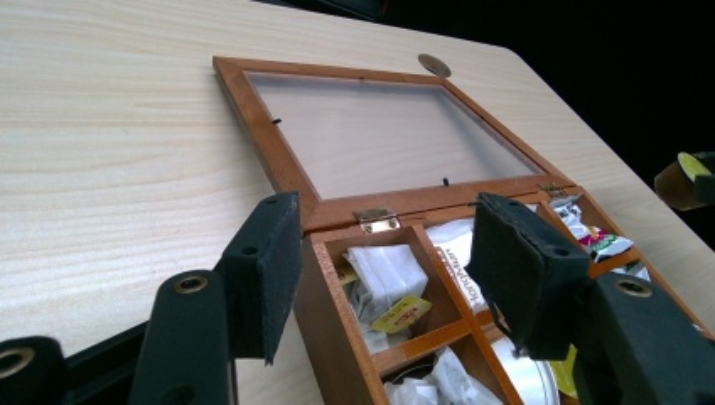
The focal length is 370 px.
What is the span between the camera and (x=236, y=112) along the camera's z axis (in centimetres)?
25.1

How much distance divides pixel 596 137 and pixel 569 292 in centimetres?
57.7

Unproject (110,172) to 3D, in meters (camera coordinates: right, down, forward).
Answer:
(-0.144, -0.017, 0.211)

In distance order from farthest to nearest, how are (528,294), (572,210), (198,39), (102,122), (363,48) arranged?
(363,48), (198,39), (572,210), (102,122), (528,294)

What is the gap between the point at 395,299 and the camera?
0.181 m

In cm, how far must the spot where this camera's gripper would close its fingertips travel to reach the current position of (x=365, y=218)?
8.5

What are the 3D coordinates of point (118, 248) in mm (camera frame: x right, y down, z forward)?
(-123, 24, 188)

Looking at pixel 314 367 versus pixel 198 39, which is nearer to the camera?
pixel 314 367

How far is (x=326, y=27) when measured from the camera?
426mm

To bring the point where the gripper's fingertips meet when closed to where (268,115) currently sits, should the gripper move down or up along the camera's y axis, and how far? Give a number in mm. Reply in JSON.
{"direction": "up", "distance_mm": 68}

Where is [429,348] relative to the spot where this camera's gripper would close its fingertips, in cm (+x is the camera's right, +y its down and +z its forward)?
(2.2, 5.7, 4.8)

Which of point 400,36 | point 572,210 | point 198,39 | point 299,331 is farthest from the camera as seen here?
point 400,36

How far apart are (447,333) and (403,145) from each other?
20.3 centimetres

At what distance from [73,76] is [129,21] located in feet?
0.282

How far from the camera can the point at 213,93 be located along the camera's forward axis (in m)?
0.286

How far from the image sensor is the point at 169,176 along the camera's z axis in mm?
225

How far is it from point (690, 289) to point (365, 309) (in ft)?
1.323

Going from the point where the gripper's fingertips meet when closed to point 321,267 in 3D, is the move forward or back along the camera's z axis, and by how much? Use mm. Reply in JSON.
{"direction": "forward", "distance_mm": 55}

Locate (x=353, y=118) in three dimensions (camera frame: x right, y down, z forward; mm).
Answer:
(-4, -77, 335)

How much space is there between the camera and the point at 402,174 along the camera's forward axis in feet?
1.025

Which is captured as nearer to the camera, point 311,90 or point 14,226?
point 14,226

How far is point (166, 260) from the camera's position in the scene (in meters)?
0.193

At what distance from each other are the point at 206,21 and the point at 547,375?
384 mm

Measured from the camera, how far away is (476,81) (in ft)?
1.630

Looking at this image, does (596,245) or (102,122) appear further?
(596,245)

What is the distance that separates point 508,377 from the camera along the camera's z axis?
17.0 centimetres

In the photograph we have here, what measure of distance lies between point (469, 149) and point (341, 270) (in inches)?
9.43
